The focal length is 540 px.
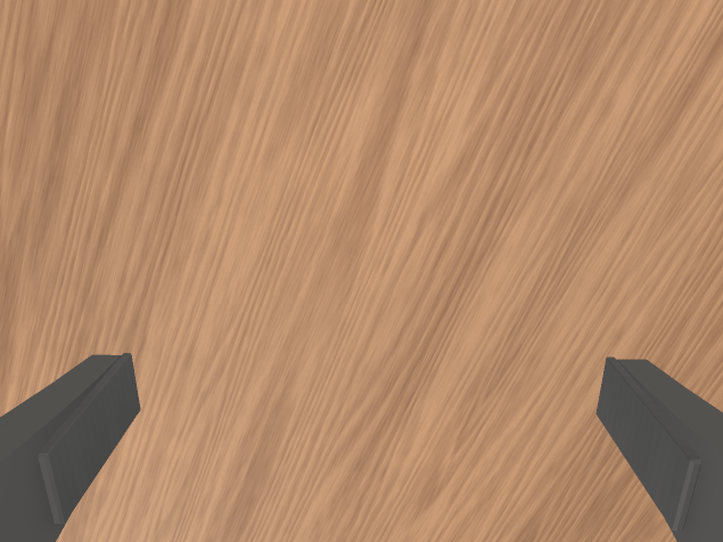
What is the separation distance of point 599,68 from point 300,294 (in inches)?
3.94

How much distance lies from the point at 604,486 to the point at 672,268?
0.257 ft

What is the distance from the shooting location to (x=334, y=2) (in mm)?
134

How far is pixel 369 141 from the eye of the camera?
0.475 ft

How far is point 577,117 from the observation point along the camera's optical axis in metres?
0.143

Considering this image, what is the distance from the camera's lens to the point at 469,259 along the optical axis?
15.6 cm

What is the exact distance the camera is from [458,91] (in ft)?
0.461

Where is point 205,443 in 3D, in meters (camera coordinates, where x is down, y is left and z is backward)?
(0.056, 0.051, -0.177)

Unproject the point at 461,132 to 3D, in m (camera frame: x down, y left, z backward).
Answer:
(-0.037, -0.027, -0.144)

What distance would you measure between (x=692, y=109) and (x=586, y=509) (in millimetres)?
131

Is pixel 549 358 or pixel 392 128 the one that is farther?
pixel 549 358

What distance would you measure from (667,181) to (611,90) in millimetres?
30

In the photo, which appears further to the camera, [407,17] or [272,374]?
[272,374]

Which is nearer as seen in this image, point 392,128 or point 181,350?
point 392,128

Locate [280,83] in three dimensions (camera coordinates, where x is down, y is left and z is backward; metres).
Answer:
(-0.048, 0.021, -0.140)

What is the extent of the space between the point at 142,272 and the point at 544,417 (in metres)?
0.131

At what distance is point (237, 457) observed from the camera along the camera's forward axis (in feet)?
0.586

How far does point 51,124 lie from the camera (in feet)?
0.471

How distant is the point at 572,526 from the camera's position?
0.617 ft

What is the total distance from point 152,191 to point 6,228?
0.044 m

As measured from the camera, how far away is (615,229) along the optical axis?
0.501 ft
